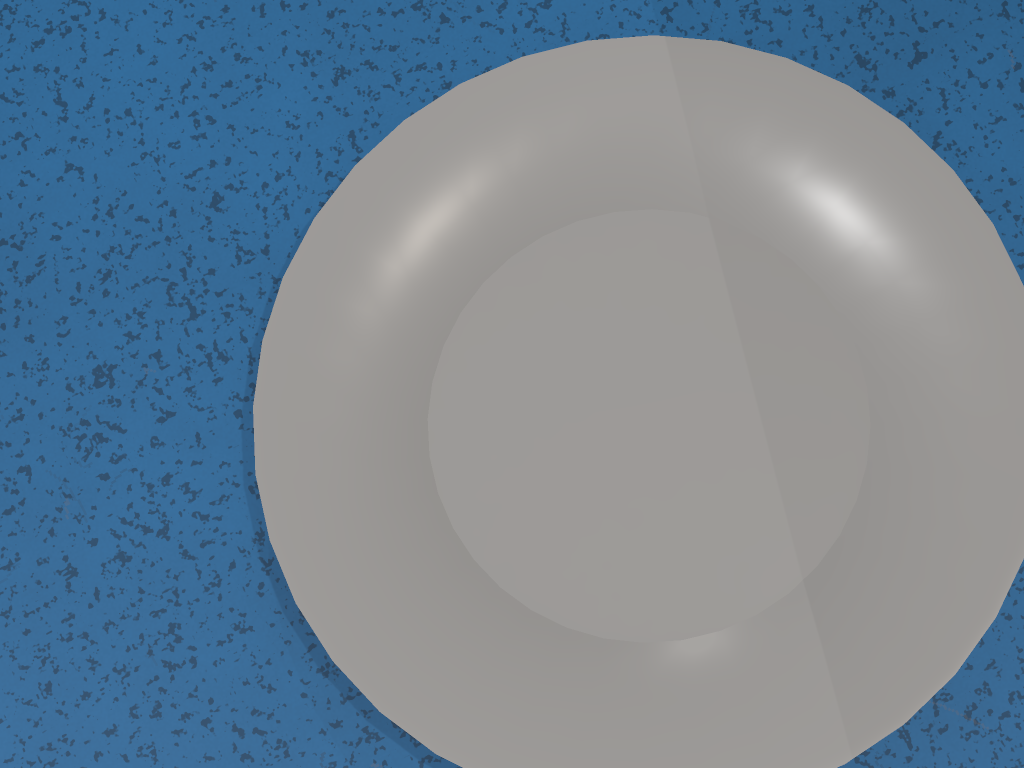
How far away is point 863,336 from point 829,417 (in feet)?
0.065

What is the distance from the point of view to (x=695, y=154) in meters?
0.615

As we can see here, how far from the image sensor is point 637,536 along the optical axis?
0.603 m

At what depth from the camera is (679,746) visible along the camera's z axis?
584 millimetres

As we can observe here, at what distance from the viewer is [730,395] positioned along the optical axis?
608mm

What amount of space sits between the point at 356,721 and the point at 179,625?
0.151 feet

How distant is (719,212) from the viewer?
2.023 feet

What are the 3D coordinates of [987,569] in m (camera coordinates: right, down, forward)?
(0.103, 0.040, 0.585)

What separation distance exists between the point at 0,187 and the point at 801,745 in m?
0.227

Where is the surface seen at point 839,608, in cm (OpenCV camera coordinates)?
(7.1, 4.9, 59.1)

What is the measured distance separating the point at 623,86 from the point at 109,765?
19.2 cm

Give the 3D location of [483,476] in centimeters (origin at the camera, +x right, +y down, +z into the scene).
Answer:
(-0.6, 2.1, 60.8)

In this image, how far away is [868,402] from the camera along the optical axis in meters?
0.605

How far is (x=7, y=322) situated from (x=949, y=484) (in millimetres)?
219

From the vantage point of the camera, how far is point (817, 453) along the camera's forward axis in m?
0.604

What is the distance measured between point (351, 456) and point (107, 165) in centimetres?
9.5

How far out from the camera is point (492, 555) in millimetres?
604

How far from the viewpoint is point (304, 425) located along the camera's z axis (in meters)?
0.605
